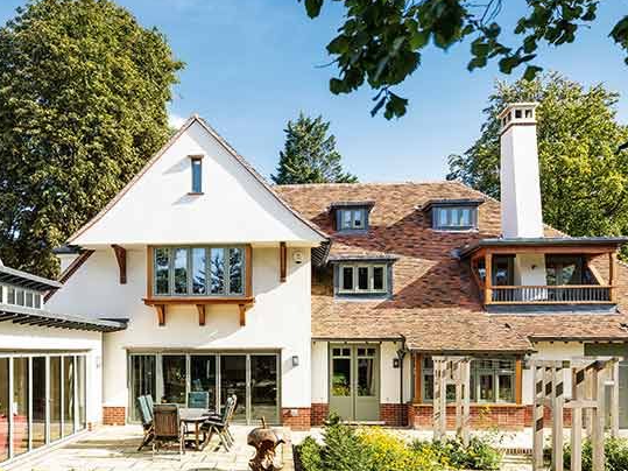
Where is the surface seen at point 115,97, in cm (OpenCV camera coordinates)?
(-795, -554, 2450)

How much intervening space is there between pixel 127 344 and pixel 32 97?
1258 centimetres

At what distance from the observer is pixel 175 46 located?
96.5 feet

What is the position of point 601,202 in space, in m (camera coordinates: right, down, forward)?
(11.18, -1.32, 26.06)

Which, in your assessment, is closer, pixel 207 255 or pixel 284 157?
pixel 207 255

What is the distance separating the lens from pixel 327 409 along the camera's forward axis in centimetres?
1701

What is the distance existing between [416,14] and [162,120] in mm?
25362

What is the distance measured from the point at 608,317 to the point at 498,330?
10.8ft

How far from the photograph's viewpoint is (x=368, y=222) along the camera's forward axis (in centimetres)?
2035

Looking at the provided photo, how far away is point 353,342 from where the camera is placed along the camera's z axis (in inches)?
671

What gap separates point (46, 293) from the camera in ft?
55.0

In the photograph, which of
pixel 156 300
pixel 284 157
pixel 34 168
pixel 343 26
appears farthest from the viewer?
pixel 284 157

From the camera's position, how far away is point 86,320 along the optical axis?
13.4 m

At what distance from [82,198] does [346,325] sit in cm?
1219

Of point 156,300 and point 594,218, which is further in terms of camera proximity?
point 594,218

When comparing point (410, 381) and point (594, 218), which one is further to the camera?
point (594, 218)

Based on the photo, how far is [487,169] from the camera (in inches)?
1221

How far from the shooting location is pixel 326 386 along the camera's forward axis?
1707cm

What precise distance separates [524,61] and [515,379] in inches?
557

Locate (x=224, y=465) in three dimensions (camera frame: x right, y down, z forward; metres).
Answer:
(-1.60, 4.06, 11.09)

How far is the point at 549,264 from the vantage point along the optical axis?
18842mm

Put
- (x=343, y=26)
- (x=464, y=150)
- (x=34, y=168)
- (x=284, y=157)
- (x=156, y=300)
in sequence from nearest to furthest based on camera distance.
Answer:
(x=343, y=26) → (x=156, y=300) → (x=34, y=168) → (x=464, y=150) → (x=284, y=157)

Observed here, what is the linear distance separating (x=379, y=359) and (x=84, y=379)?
25.1 ft
